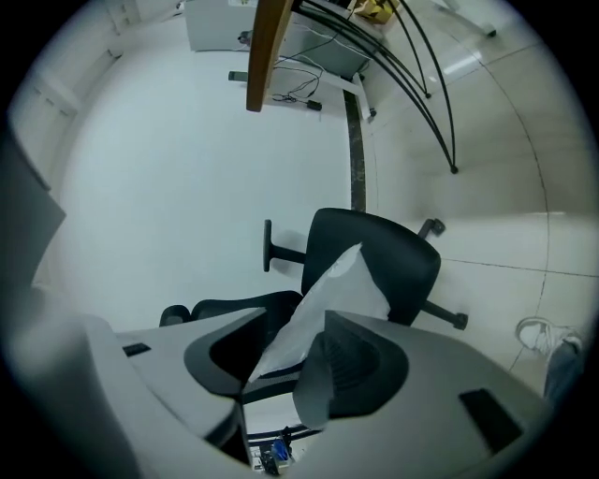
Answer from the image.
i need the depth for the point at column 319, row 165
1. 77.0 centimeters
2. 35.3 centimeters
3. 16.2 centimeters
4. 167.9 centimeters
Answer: 1
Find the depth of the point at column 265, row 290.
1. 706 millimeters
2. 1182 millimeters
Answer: 1
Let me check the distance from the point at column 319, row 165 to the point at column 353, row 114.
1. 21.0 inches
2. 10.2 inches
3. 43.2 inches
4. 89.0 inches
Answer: 1
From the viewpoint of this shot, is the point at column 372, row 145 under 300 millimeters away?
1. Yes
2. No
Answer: 2
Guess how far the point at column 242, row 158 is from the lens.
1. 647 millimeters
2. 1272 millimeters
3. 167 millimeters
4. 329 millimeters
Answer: 1
